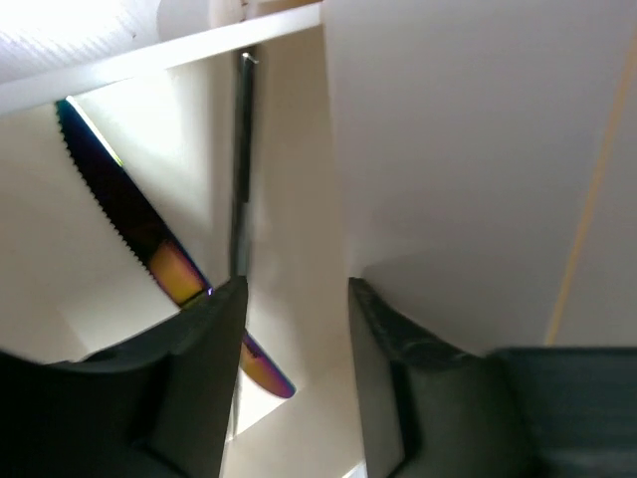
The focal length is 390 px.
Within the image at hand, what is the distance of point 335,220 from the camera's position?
223 millimetres

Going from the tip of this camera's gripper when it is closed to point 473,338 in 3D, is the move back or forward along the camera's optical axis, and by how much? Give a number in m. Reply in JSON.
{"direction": "back", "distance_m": 0.042}

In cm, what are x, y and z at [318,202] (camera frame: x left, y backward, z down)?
(-0.4, -21.2, -2.2)

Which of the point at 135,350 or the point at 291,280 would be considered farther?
the point at 291,280

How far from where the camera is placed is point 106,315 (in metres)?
0.174

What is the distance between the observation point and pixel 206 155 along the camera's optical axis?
174 mm

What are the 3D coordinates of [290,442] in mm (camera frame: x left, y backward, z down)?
(14, -251, 129)

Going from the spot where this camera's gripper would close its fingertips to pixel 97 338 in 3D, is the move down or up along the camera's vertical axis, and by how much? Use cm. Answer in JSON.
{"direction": "down", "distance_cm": 2.7}

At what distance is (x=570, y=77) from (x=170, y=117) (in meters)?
0.141

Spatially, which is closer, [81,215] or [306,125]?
[81,215]

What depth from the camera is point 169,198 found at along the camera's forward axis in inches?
6.75

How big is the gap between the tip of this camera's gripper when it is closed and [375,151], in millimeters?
62

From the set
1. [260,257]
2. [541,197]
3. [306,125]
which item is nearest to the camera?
[541,197]

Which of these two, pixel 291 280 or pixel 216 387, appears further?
pixel 291 280

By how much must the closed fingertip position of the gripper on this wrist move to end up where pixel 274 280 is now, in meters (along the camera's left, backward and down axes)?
(0.015, -0.071, 0.004)

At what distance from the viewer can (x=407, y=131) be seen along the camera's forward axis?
0.322 ft

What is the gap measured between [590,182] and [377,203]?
58 mm

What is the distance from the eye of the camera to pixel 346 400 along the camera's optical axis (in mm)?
265

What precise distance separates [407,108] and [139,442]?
0.090 metres

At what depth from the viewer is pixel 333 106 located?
0.120m

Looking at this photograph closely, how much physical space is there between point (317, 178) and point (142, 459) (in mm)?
158

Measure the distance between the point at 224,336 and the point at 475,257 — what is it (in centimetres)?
7.2

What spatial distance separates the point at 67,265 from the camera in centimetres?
15.7

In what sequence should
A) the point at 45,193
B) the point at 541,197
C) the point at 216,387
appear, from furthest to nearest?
the point at 45,193, the point at 216,387, the point at 541,197

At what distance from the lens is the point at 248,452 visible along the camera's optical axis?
25.2cm

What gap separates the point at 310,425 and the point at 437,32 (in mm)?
242

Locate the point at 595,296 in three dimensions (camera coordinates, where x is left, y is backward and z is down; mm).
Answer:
(-56, -76, 11)
